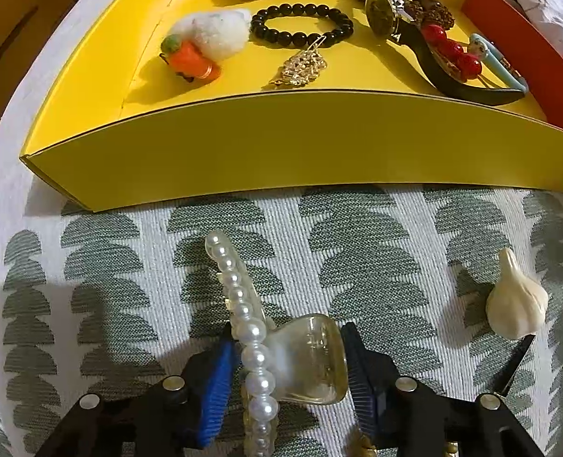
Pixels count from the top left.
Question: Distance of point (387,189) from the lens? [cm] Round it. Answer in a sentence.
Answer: Point (387,189) is at a depth of 14 cm.

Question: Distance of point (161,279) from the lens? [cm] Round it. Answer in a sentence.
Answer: Point (161,279) is at a depth of 12 cm.

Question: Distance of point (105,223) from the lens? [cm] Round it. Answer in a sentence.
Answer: Point (105,223) is at a depth of 13 cm.

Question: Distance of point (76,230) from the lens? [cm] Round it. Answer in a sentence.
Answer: Point (76,230) is at a depth of 12 cm.

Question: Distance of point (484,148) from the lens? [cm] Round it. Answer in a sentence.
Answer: Point (484,148) is at a depth of 10 cm.

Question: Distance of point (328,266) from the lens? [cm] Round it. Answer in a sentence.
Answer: Point (328,266) is at a depth of 13 cm.

